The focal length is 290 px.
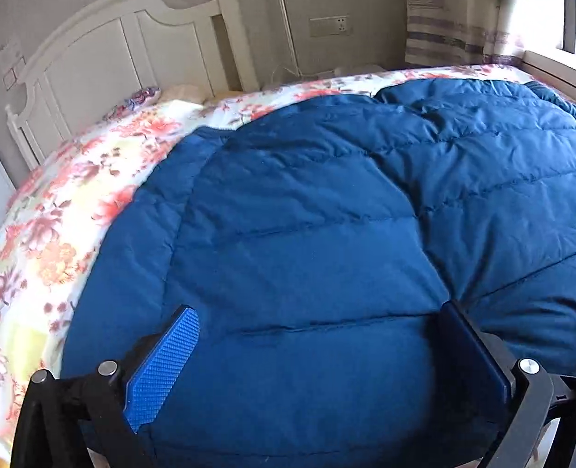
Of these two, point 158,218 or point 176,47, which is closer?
point 158,218

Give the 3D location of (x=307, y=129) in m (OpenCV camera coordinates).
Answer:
(0.013, -0.073, 0.192)

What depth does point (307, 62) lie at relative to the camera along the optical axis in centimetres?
104.0

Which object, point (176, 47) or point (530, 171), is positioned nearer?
point (530, 171)

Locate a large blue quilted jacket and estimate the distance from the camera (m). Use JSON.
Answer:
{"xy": [364, 218], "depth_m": 0.133}

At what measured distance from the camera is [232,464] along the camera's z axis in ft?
0.252

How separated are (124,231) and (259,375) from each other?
0.424 feet

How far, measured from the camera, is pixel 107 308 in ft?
0.415

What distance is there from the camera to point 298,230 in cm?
13.9

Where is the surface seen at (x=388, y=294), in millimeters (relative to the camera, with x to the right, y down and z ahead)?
(40, 24, 107)

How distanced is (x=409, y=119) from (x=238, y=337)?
0.562 feet

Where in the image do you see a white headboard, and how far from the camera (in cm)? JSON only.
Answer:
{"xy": [132, 46], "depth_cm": 90.4}

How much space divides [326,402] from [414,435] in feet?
0.111

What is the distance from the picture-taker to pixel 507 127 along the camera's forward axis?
14.2cm

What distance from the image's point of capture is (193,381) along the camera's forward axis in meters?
0.101

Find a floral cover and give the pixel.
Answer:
[39,246]

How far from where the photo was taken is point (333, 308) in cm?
10.9

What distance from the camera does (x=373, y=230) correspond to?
128 millimetres

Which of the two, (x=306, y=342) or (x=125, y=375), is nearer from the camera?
(x=125, y=375)

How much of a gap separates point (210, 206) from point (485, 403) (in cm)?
16.4
